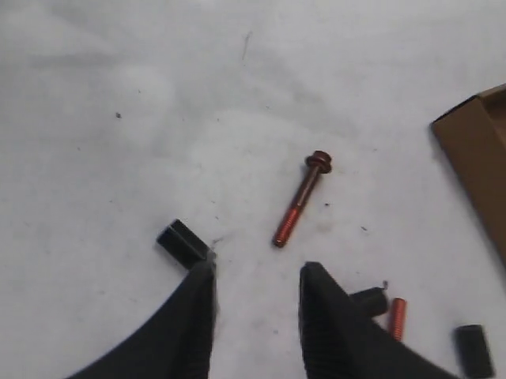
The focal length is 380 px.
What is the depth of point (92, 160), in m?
0.227
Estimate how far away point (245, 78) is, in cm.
27.5
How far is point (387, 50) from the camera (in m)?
0.324
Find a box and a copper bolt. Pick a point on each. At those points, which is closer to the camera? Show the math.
Box: pixel (470, 132), depth ≈ 29.1 cm
Copper bolt: pixel (319, 162), depth ≈ 26.3 cm
Compare the depths: 26.3 < 29.1
Closer to the camera: copper bolt
